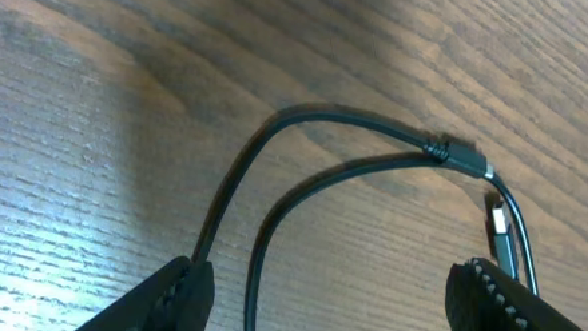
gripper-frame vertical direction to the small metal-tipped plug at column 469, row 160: down
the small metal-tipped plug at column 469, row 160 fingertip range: 12.7cm
